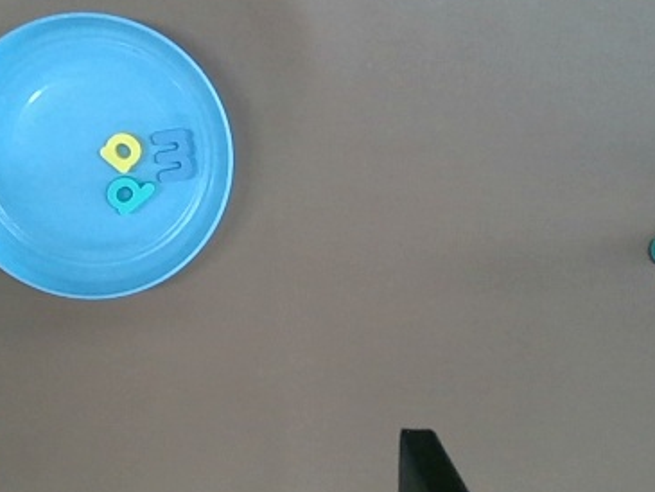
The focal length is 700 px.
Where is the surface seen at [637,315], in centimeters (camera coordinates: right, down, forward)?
(24.0, 5.2, 58.2)

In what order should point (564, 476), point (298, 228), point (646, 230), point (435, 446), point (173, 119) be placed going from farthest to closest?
point (564, 476) > point (646, 230) > point (298, 228) > point (173, 119) > point (435, 446)

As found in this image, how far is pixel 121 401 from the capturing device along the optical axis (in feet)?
1.748

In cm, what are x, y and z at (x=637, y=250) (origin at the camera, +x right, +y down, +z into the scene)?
(23.6, 0.2, 56.7)

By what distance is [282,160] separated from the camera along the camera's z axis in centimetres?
50.2

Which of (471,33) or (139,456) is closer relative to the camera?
(471,33)

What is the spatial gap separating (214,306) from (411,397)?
0.568 feet

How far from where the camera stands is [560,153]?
0.535 m

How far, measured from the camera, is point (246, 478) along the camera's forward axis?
22.34 inches

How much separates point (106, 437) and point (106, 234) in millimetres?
165

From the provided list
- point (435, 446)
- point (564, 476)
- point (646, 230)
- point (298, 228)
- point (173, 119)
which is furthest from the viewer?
point (564, 476)

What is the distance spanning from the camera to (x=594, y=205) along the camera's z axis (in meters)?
0.551

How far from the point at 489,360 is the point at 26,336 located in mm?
357

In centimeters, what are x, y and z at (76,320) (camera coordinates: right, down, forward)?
(-18.8, 5.6, 50.9)

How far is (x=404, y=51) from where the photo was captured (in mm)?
496

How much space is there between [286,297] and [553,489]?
28.0cm

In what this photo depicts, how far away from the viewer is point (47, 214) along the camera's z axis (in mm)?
478

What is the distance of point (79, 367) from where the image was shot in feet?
1.705

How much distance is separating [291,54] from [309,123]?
5.0 cm

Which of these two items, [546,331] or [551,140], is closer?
[551,140]

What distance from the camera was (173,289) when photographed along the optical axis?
51.5 centimetres

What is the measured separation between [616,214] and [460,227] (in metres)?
0.121

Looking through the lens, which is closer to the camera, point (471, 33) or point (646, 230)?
point (471, 33)
